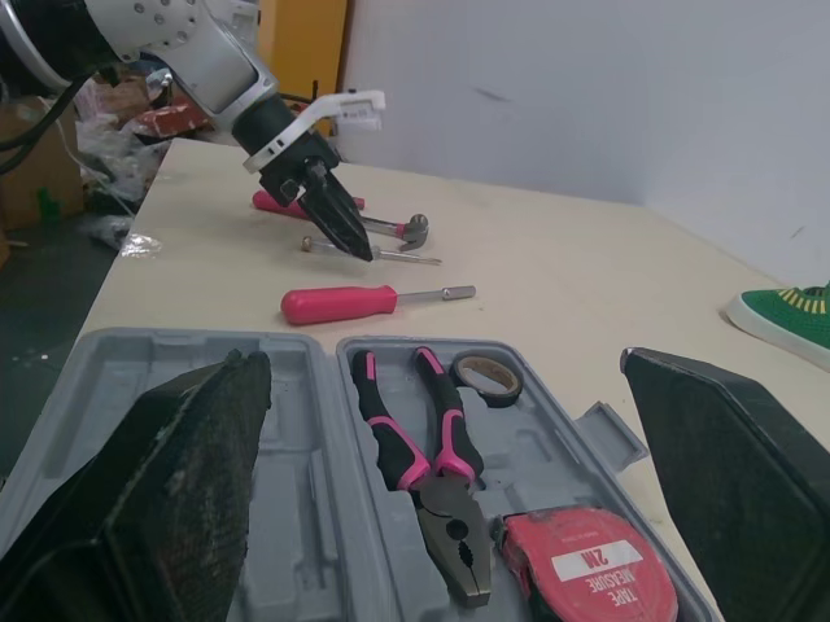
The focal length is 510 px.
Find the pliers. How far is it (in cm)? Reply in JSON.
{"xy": [450, 518], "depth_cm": 20.6}
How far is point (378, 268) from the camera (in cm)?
43.7
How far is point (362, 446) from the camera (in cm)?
23.0
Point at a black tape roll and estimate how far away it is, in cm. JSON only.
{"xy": [480, 372], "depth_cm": 31.3}
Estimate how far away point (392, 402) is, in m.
0.27
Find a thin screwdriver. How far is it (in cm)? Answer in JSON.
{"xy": [332, 303], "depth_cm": 34.5}
